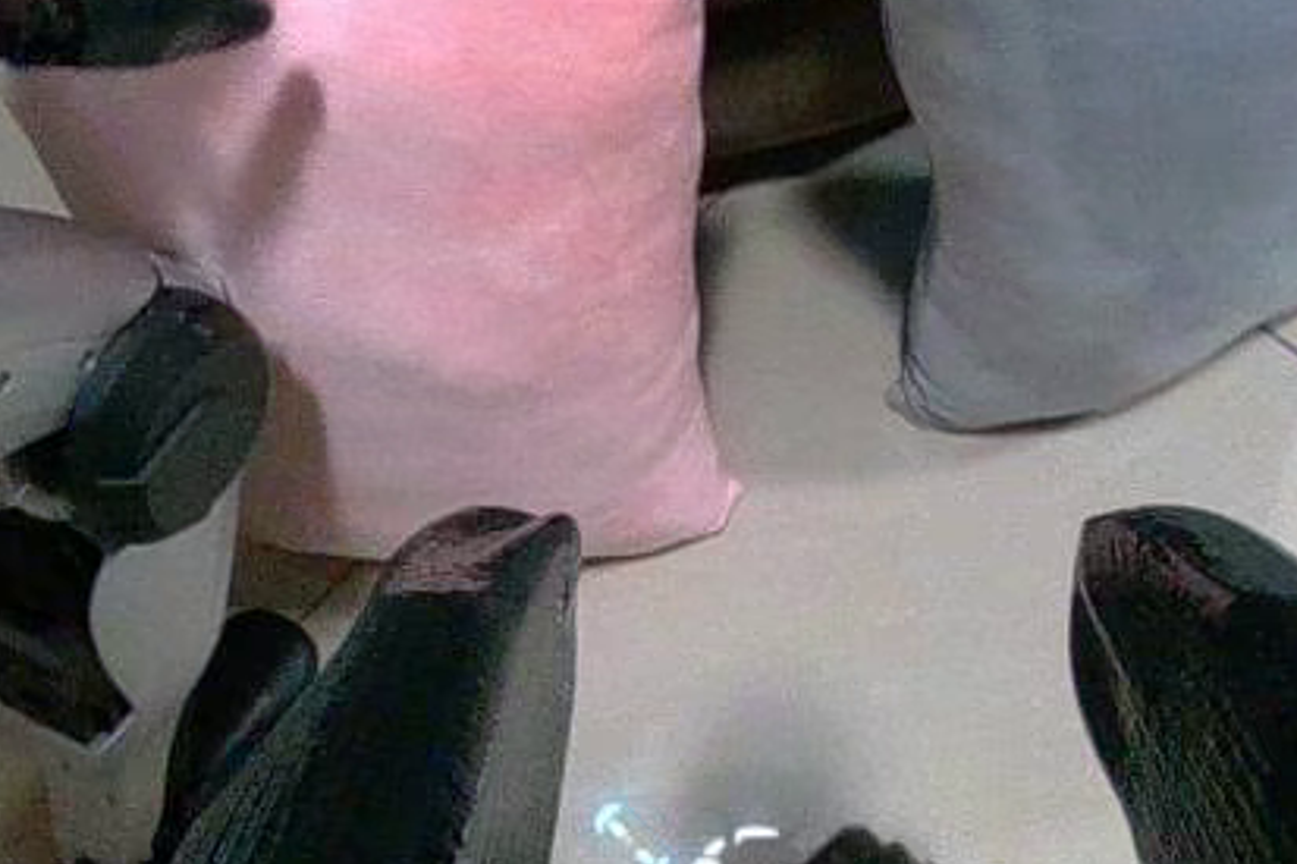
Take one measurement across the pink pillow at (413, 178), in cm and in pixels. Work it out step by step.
True span ≈ 21.1 cm
Edge pixels: (61, 186), (695, 173)
Span in pixels = √((695 − 61)² + (186 − 173)²) = 634 px
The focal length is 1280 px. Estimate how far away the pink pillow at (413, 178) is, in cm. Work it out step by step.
Distance = focal length × true span / span in pixels = 1280 × 21.1 / 634 = 42.6 cm
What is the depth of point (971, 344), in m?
0.610
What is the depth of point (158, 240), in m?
0.435
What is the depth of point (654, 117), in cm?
41.2
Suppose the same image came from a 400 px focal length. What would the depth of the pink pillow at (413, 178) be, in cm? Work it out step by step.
Distance = focal length × true span / span in pixels = 400 × 21.1 / 634 = 13.3 cm
